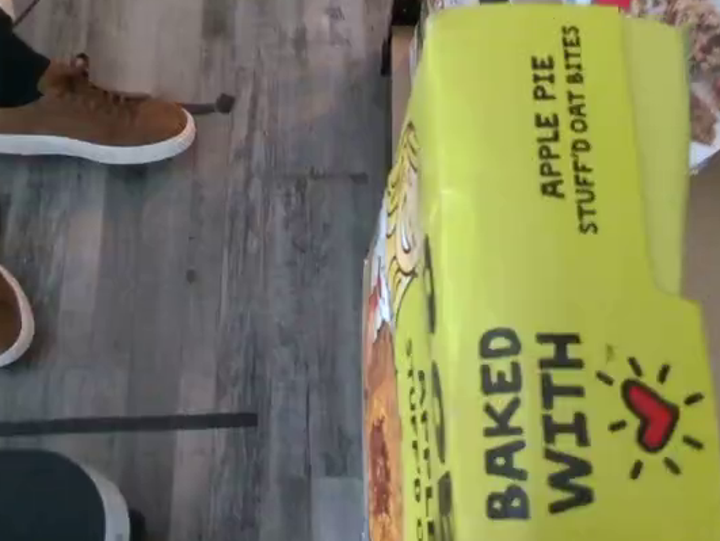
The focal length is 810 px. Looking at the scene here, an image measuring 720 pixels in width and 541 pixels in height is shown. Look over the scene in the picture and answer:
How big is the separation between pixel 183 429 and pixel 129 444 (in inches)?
2.71

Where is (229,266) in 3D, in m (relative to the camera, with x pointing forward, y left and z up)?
(1.125, 0.180, 0.006)

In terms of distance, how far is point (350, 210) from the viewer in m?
1.167

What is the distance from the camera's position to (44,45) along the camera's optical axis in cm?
123.7

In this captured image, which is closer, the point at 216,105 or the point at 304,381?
the point at 304,381

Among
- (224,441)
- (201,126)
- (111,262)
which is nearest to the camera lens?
(224,441)

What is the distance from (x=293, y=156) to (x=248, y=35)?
22.1 cm

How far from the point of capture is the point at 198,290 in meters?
1.110

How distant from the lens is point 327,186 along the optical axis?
1.177 m

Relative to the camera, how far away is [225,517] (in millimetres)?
1009

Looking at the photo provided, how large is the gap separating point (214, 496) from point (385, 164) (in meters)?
0.520

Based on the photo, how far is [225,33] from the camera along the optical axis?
126.2cm

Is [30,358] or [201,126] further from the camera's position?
[201,126]

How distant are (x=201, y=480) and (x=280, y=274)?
290 millimetres

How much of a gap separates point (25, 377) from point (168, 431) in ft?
0.658

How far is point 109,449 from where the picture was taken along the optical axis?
3.379 ft

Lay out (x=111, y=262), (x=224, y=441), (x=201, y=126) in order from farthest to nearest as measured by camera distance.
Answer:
(x=201, y=126), (x=111, y=262), (x=224, y=441)

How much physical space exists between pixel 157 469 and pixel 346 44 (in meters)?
0.687

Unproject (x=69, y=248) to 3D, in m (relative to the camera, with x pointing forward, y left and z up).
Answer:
(1.122, 0.399, 0.030)

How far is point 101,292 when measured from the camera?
1.101m

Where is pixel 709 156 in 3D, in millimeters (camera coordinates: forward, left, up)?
(338, -142, 46)

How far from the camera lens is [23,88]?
1.080 m
